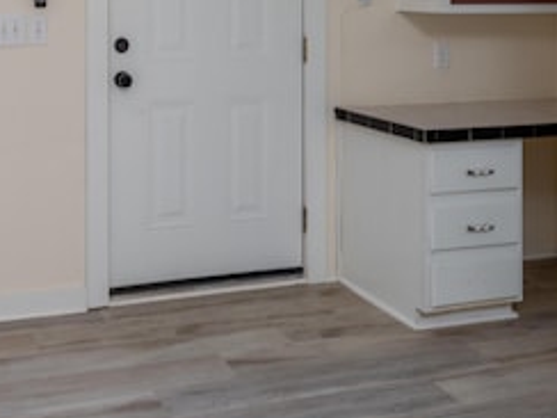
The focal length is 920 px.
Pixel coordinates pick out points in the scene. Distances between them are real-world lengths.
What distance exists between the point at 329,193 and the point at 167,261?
0.77 m

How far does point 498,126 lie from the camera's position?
3423mm

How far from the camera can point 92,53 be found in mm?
3533

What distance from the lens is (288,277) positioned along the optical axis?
13.3ft

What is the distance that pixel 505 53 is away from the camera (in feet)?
14.0

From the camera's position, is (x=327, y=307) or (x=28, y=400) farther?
(x=327, y=307)

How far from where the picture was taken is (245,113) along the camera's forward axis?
12.7 ft

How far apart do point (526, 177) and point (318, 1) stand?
54.4 inches

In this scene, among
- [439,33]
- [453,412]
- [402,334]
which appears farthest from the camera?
[439,33]

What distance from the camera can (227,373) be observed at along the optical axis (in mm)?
3096

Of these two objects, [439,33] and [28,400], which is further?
[439,33]

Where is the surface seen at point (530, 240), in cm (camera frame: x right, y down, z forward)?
(121, 14, 454)

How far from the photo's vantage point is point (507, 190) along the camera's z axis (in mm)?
3547

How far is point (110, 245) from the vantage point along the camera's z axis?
3.74 m

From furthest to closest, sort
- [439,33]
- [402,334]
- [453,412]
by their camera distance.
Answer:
[439,33] → [402,334] → [453,412]

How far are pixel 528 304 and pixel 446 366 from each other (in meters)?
0.81

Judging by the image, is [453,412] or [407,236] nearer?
[453,412]

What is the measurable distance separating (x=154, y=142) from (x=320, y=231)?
85cm

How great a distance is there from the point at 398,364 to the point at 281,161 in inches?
44.2

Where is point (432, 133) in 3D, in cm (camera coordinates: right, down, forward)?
(55, -27, 332)

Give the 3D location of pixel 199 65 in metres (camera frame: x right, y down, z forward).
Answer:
(-0.33, -0.59, 3.75)

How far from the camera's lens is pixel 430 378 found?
309cm

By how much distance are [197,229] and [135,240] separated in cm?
27
